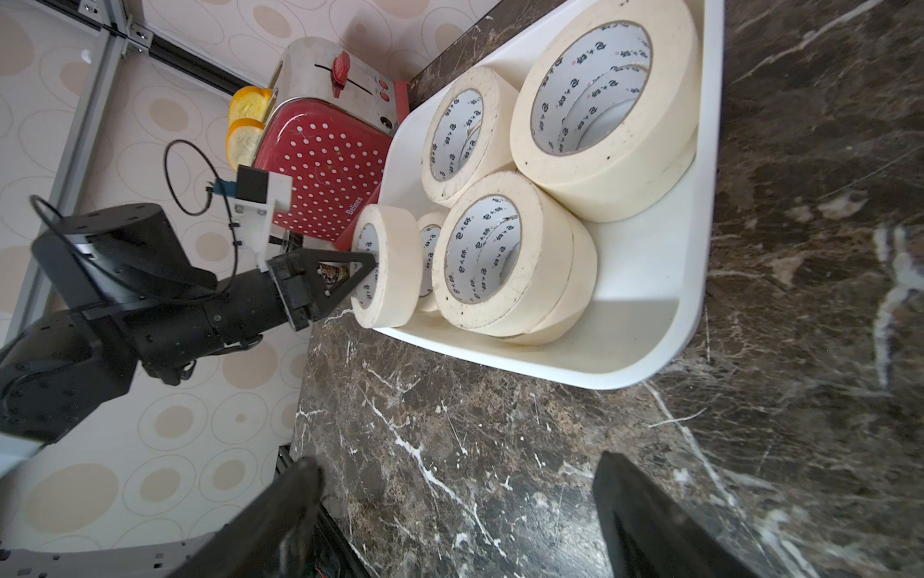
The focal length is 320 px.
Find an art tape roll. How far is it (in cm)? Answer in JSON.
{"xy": [476, 149], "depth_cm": 26.8}
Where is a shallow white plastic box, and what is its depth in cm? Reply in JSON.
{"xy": [636, 326], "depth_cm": 22.7}
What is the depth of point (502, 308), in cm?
21.4
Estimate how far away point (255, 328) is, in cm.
30.1
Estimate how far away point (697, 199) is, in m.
0.150
